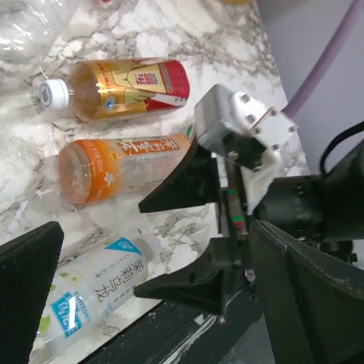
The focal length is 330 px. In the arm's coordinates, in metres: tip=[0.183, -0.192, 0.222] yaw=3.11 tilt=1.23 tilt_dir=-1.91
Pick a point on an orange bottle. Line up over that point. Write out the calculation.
Orange bottle: at (120, 162)
Spot straight below the gripper: (8, 246)
Offset right in the image ≈ 0.078 m
Offset up in the image ≈ 0.085 m
Image right, in the arm's axes = (cos(yaw), sin(yaw)) = (cos(3.11), sin(3.11)) = (-1.000, 0.032)
Image up, in the arm's axes = (-sin(yaw), cos(yaw)) = (-0.032, -1.000)
Move = offset right × image right + offset up × image up = 0.078 × (-1.000, 0.032) + 0.085 × (-0.032, -1.000) = (-0.081, -0.083) m
New position = tip + move = (0.183, -0.192) + (-0.081, -0.083) = (0.102, -0.275) m
Distance to move = √((-0.081)² + (-0.083)²) = 0.116 m
Lined up before moving (within 0.02 m)? 0.116 ≥ 0.02, so no
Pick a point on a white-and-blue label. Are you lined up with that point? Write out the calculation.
White-and-blue label: at (90, 291)
Spot straight below the gripper: (8, 246)
Offset right in the image ≈ 0.053 m
Offset up in the image ≈ -0.039 m
Image right, in the arm's axes = (cos(yaw), sin(yaw)) = (cos(3.11), sin(3.11)) = (-1.000, 0.032)
Image up, in the arm's axes = (-sin(yaw), cos(yaw)) = (-0.032, -1.000)
Move = offset right × image right + offset up × image up = 0.053 × (-1.000, 0.032) + (-0.039) × (-0.032, -1.000) = (-0.052, 0.041) m
New position = tip + move = (0.183, -0.192) + (-0.052, 0.041) = (0.131, -0.151) m
Distance to move = √((-0.052)² + 0.041²) = 0.066 m
Lined up (within 0.02 m)? 0.066 ≥ 0.02, so no
